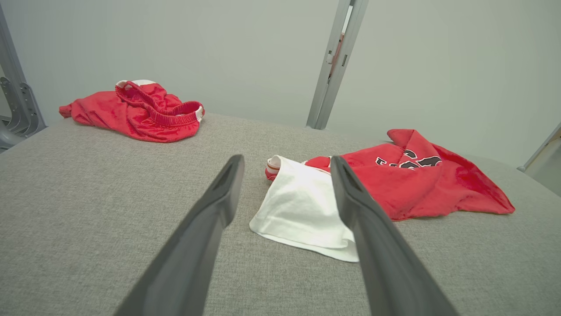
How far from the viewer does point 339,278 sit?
19.5 cm

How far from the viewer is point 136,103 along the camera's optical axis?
0.339m

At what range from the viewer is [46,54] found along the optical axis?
62.3 cm

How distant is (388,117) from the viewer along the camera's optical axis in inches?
30.38

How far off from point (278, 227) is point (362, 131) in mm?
678

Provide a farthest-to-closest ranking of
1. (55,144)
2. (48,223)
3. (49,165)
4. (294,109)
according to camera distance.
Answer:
(294,109)
(55,144)
(49,165)
(48,223)

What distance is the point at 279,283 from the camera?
0.599 ft

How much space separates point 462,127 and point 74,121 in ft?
3.701

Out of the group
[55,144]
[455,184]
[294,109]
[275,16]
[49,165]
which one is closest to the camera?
[49,165]

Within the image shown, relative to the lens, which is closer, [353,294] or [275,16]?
[353,294]

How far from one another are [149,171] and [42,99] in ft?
2.703

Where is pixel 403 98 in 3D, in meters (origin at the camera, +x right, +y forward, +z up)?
(0.426, 0.731, 0.184)

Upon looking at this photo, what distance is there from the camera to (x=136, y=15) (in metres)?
0.582

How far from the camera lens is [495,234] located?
0.915 feet

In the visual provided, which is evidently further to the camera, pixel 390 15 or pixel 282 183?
pixel 390 15

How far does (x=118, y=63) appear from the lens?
2.128 ft

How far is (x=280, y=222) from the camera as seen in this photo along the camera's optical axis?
218mm

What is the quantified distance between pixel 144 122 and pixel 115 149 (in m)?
0.059

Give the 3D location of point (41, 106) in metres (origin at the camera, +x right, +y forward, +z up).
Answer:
(-0.846, 0.713, 0.158)

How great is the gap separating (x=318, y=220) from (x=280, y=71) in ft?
1.835

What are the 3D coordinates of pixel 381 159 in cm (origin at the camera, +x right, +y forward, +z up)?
(16.7, 35.2, -1.4)

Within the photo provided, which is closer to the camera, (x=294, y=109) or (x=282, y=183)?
(x=282, y=183)

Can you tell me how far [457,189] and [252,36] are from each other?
612 mm
